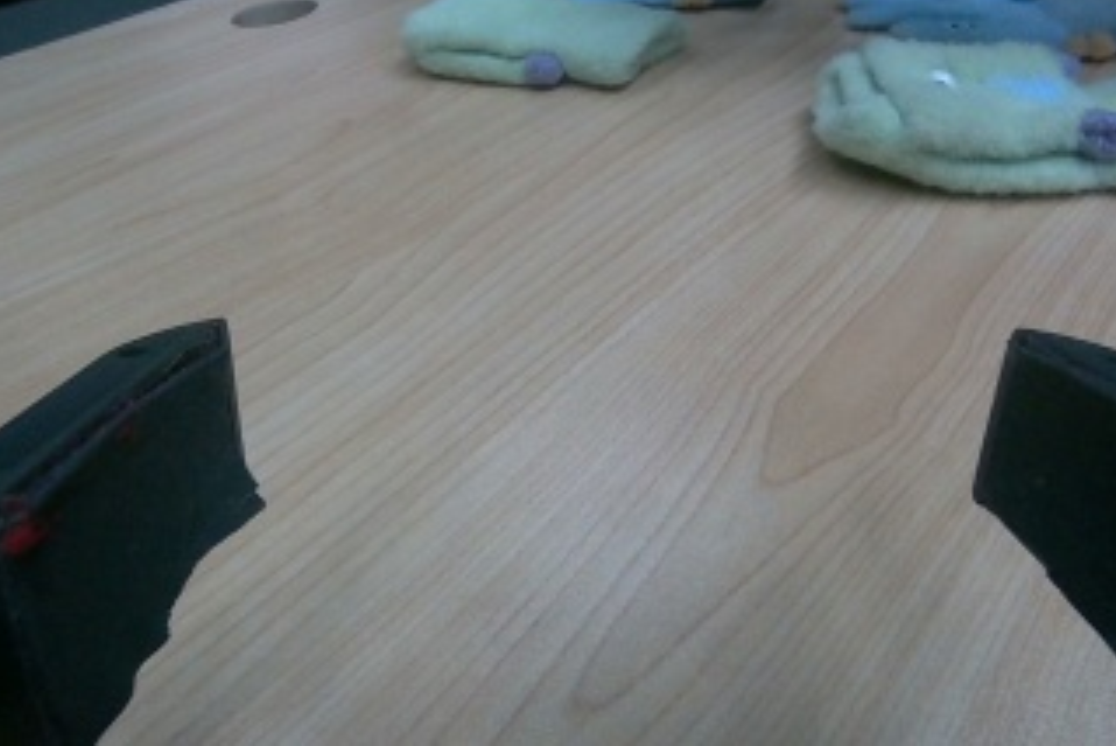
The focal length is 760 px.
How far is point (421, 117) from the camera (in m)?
0.31
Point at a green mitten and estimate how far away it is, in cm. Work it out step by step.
Pixel: (505, 33)
Edge pixels: (408, 21), (669, 53)
Size in the image = sqrt((669 - 408)**2 + (53 - 21)**2) = 263 px
True size ~ 11.3 cm
Distance from the camera = focal length * true size / size in the image = 760 * 11.3 / 263 = 32.7 cm
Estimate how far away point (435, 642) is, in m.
0.14
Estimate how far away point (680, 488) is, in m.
0.16
